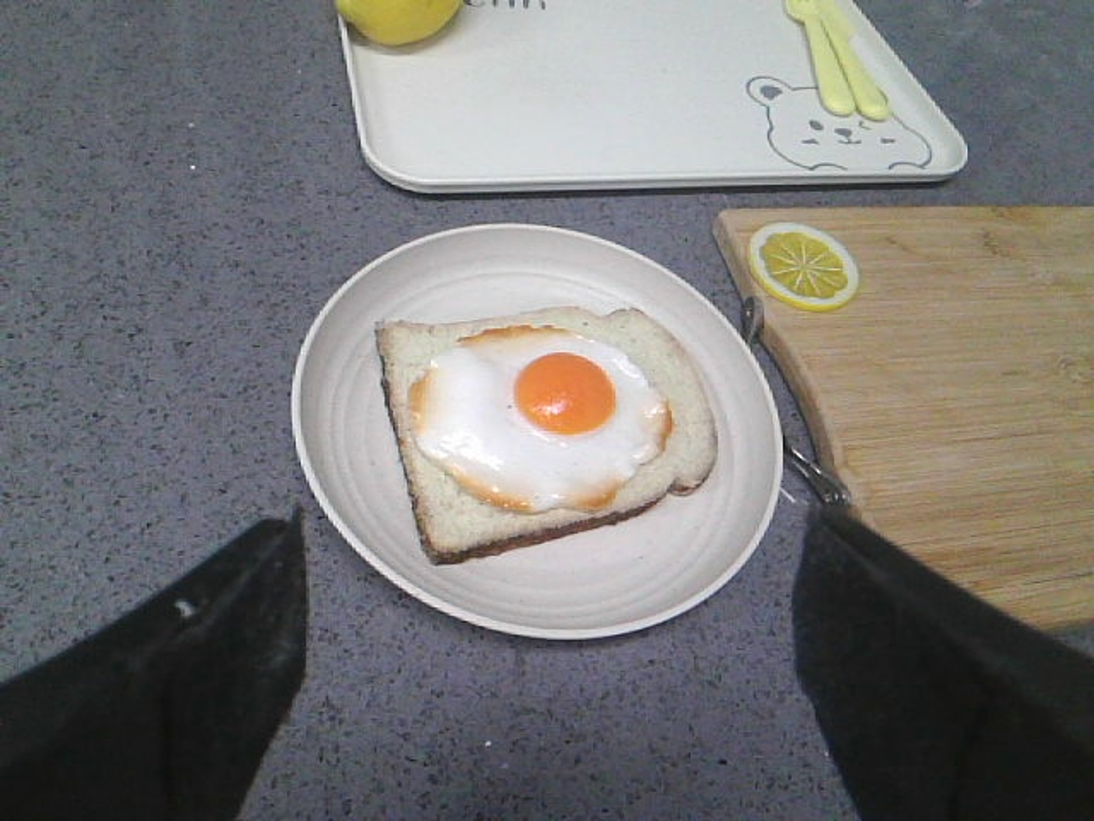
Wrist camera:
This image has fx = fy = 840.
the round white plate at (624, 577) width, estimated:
193 mm.
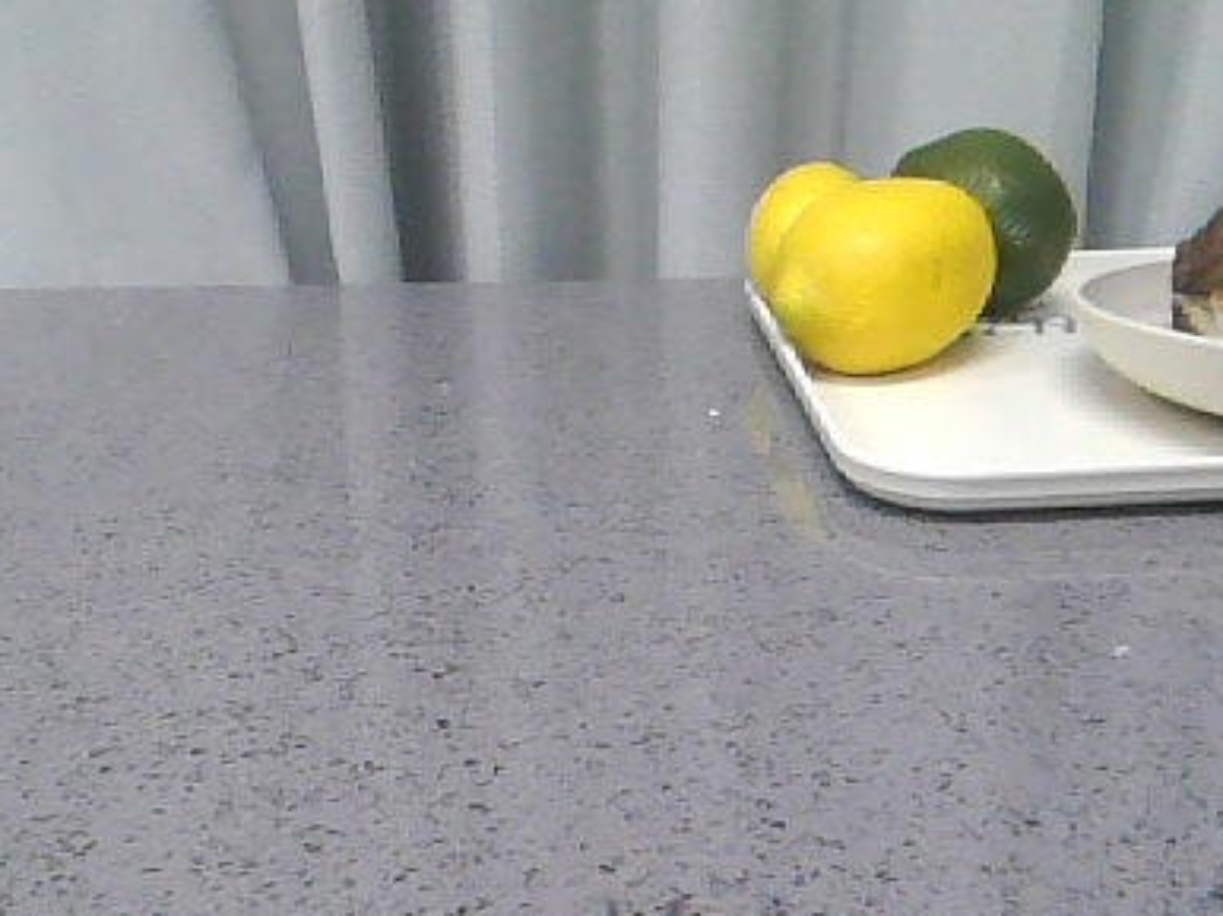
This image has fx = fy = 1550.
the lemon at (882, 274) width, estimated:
76 mm.
